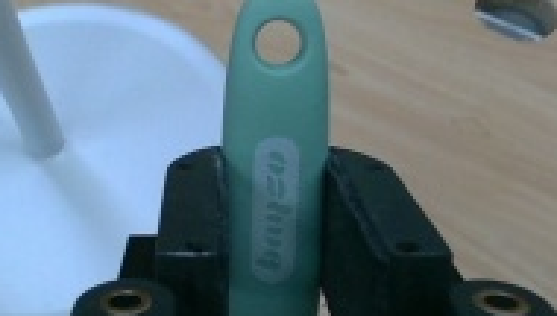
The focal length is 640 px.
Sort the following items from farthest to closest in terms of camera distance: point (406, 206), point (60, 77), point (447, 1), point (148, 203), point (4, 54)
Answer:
point (447, 1) → point (60, 77) → point (148, 203) → point (4, 54) → point (406, 206)

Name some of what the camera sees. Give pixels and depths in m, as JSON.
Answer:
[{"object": "mint-green plastic spatula", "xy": [274, 250], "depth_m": 0.093}]

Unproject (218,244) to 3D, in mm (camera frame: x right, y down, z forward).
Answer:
(-7, 10, 74)

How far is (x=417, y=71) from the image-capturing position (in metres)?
0.37

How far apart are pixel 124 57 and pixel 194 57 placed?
0.132ft

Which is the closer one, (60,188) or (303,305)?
(303,305)

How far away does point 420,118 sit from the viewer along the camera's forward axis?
35.5 cm

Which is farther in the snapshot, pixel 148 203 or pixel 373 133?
pixel 373 133

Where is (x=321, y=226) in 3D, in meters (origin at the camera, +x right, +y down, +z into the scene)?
(0.006, 0.010, 0.096)

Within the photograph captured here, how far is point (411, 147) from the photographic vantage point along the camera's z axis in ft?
1.13

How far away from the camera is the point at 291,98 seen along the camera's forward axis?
8.8 centimetres

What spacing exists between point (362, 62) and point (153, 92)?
0.400ft

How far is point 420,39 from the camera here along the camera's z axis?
389 mm

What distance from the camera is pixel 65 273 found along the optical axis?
0.28 m

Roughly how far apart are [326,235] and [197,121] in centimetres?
24.5

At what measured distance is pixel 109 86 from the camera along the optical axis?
34.3 centimetres

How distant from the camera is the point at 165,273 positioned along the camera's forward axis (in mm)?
73

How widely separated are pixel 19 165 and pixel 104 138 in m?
0.04
